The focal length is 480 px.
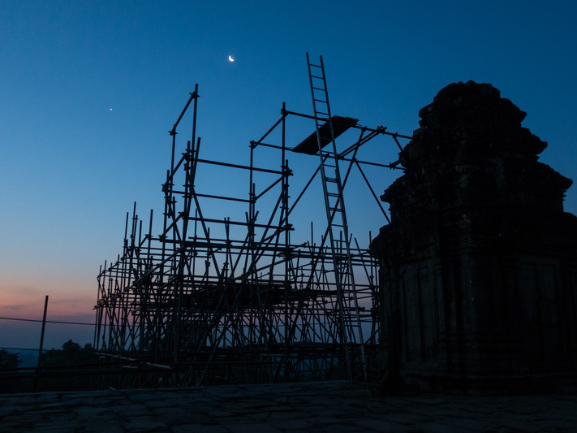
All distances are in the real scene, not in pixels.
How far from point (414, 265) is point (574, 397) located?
125 inches

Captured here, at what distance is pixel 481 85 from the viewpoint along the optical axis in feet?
30.6

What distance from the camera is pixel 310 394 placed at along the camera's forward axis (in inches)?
289

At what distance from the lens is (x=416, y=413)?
5.42 m

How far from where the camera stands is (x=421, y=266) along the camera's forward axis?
881 cm

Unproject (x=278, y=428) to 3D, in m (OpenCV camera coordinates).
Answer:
(-0.09, 1.99, 4.52)

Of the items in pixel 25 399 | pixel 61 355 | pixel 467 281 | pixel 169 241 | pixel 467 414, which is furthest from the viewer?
pixel 61 355

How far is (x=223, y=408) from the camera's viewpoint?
588cm

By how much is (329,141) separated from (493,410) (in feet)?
27.0

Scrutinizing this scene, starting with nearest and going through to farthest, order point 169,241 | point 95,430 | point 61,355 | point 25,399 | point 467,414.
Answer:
point 95,430
point 467,414
point 25,399
point 169,241
point 61,355

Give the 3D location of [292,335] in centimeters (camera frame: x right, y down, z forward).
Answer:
(15, 433, 1744)

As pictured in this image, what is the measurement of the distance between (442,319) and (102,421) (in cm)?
551

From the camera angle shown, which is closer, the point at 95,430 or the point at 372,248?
the point at 95,430

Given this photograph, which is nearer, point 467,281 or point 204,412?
point 204,412

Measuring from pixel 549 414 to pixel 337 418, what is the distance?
7.83 feet

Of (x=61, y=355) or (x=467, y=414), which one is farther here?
(x=61, y=355)

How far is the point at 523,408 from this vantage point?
5.82 meters

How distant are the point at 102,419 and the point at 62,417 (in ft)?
1.69

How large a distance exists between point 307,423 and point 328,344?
39.8 ft

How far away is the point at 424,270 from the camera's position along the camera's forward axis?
8.75 metres

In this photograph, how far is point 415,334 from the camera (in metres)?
8.68

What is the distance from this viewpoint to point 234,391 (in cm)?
796

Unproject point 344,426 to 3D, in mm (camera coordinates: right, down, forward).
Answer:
(540, 2021, 4645)
